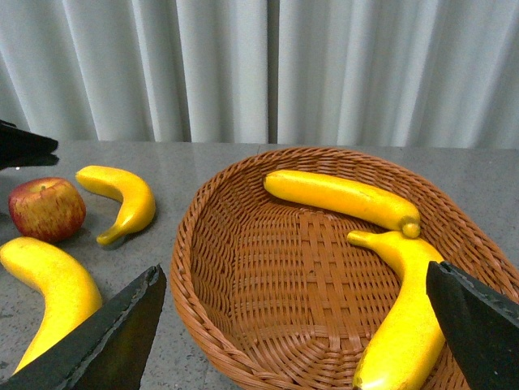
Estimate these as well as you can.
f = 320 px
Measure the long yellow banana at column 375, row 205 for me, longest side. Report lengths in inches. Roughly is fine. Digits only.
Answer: 7
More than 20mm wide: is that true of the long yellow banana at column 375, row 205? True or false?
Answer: true
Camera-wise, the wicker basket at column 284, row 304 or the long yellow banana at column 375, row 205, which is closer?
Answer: wicker basket
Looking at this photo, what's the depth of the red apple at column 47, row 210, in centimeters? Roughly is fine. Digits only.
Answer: 34
